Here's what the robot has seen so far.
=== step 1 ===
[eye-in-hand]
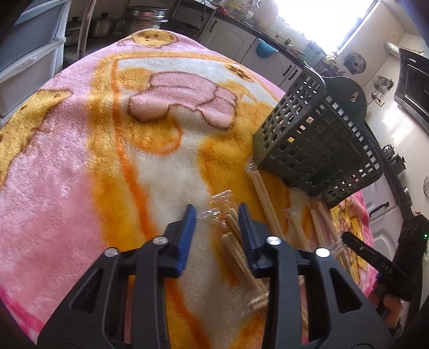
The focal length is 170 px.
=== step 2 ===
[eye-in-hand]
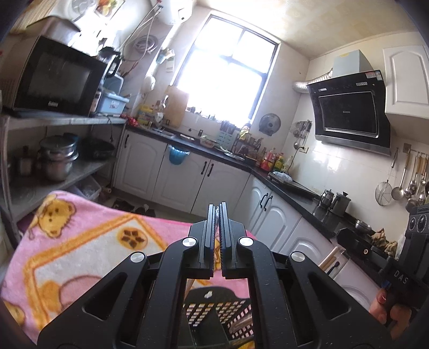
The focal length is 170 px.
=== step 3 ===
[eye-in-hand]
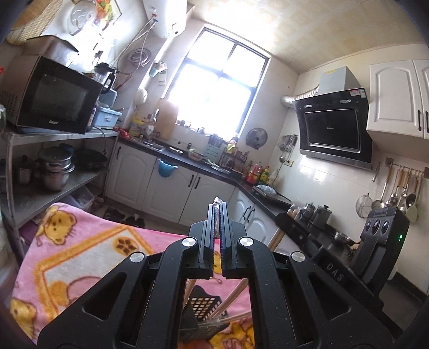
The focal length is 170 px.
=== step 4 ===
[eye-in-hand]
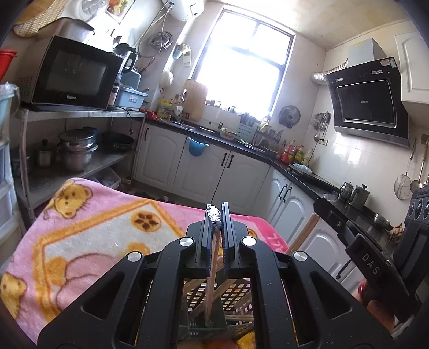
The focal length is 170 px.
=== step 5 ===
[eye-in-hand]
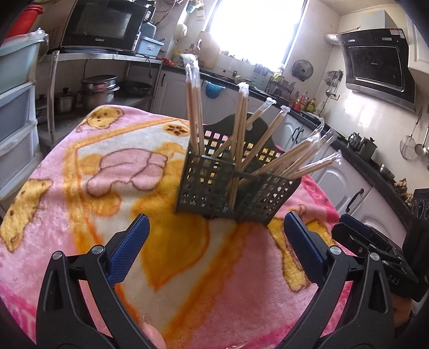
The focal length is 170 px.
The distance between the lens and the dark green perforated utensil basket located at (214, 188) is 9.0 inches.
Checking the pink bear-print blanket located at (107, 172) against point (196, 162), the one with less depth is point (196, 162).
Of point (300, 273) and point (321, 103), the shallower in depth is point (300, 273).
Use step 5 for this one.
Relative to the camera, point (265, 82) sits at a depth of 69.4 inches.
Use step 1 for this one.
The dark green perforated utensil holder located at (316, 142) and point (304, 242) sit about 4.2 inches from each other.
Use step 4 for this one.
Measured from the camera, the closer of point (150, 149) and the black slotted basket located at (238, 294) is the black slotted basket located at (238, 294).
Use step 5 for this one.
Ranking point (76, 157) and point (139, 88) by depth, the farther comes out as point (139, 88).
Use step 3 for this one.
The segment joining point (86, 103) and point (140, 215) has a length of 50.0 inches.
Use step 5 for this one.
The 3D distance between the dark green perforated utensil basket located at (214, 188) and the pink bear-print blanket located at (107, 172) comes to 7.8 inches.
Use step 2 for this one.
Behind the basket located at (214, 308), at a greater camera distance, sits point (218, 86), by 68.7 inches.
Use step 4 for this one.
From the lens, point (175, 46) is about 55.5 inches away.
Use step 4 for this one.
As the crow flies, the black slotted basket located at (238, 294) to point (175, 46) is 80.2 inches.
